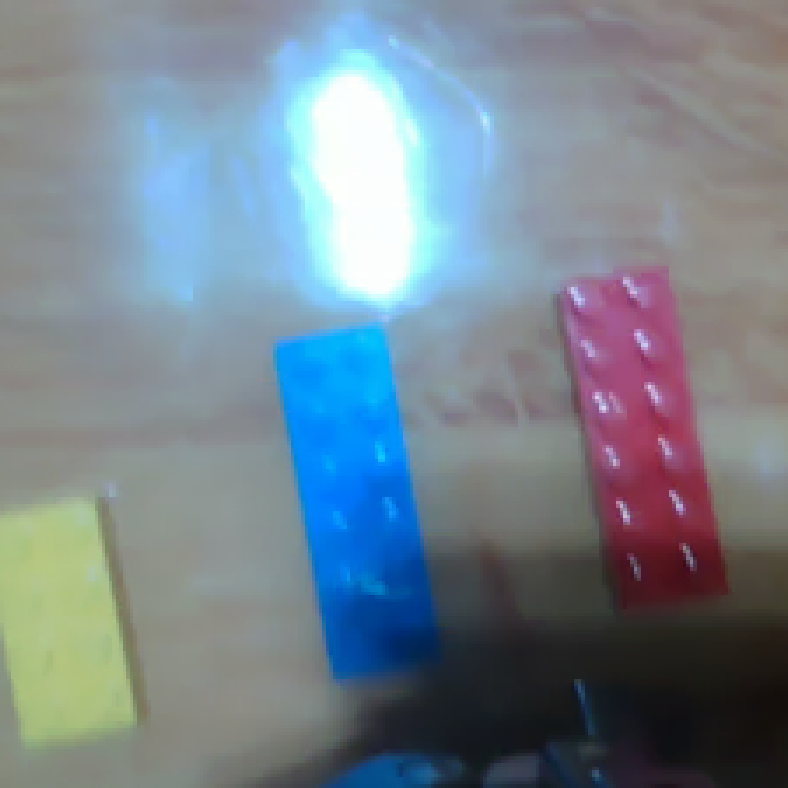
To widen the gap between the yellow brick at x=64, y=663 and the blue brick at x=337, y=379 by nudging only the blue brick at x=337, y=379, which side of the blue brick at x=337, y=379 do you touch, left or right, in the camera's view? Left.
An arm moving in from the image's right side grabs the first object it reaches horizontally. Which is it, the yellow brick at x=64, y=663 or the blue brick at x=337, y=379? The blue brick.
